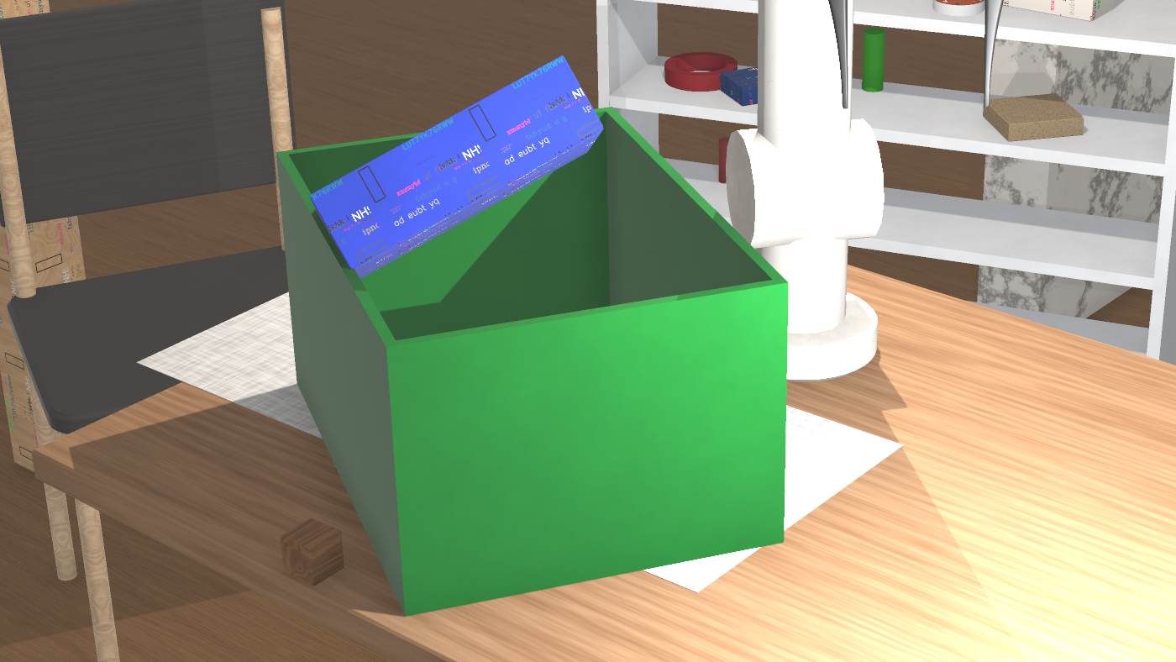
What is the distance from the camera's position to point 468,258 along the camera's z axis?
1961 millimetres

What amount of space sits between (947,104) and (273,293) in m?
0.972

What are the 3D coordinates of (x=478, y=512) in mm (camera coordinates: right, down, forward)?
(-80, 132, 1608)

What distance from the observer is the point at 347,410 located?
1.729 meters

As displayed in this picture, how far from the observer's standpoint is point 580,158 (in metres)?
1.955

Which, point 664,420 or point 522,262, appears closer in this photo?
point 664,420

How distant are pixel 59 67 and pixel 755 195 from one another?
55.23 inches

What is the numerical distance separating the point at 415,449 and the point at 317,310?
0.265 meters

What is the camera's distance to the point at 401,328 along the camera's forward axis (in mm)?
1968

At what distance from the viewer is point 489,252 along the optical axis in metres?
1.965

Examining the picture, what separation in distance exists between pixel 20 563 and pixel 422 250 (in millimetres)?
1597

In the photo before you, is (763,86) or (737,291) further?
(763,86)

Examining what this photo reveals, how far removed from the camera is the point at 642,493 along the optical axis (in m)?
1.646

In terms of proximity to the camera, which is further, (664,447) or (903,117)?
(903,117)

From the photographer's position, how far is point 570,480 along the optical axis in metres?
1.621

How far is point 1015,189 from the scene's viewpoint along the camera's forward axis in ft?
12.382

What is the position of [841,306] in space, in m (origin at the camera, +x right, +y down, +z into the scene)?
(0.225, -0.022, 1.965)
